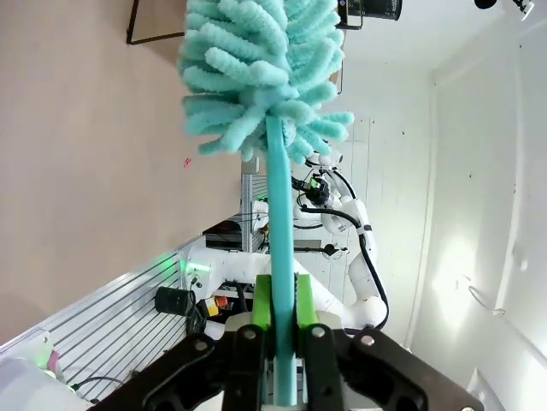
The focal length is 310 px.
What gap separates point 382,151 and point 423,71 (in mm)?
1245

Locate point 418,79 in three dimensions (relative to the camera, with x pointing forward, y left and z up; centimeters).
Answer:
(347.4, -187.0, 169.7)

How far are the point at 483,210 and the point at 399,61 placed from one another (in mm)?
2085

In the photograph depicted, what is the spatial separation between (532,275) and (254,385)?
2.33m

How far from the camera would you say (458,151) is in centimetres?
285.2

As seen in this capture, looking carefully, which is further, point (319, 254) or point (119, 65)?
point (319, 254)

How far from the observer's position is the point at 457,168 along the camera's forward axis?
2.88m

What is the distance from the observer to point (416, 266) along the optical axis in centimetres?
388.0

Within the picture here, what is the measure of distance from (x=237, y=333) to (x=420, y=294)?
444.4cm

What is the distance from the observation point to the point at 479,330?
2.14 meters

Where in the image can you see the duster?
(257, 77)

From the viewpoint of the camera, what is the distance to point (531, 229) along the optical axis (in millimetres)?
1605

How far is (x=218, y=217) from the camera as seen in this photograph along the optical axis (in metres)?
0.97

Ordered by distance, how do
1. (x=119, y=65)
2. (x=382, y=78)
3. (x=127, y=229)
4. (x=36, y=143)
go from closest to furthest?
1. (x=36, y=143)
2. (x=119, y=65)
3. (x=127, y=229)
4. (x=382, y=78)

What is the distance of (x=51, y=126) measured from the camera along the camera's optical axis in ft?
0.95

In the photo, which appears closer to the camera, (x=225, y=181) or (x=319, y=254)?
(x=225, y=181)

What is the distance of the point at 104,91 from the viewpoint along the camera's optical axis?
380 millimetres

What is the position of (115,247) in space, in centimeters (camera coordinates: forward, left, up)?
(44.3, 25.0, -5.9)
